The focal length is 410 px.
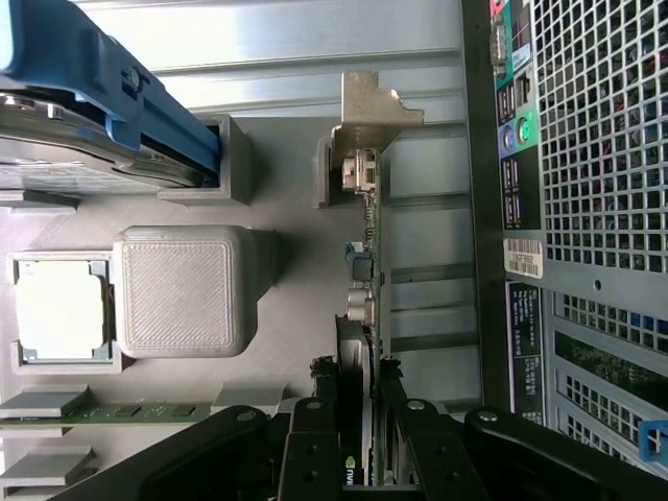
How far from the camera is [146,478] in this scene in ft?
0.25

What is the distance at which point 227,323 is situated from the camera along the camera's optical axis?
87 millimetres

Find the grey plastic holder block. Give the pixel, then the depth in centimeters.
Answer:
[180,287], 8.6 centimeters

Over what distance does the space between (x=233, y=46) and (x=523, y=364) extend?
235 mm

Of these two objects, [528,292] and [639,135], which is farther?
[528,292]

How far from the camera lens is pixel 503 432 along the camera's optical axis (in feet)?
0.31

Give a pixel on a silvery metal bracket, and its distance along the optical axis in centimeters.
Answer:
(366, 114), 11.1 centimeters

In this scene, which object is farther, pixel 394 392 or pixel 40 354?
pixel 40 354

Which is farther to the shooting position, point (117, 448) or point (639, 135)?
point (117, 448)

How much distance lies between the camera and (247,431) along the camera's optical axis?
95 mm

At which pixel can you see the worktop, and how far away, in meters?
[313, 52], 0.225 meters

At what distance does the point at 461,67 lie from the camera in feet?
0.70

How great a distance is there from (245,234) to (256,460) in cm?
5.5

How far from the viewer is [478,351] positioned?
229 millimetres

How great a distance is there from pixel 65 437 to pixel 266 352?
0.12m

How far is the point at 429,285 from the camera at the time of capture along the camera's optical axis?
0.766 ft

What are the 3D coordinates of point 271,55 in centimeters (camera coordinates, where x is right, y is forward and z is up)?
(-3.4, 22.5, 11.0)

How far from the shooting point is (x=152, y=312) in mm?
86

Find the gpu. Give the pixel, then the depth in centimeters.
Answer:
(371, 273), 15.6 centimeters

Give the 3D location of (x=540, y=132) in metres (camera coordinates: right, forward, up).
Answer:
(0.088, 0.173, 0.053)

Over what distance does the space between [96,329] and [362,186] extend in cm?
15.9
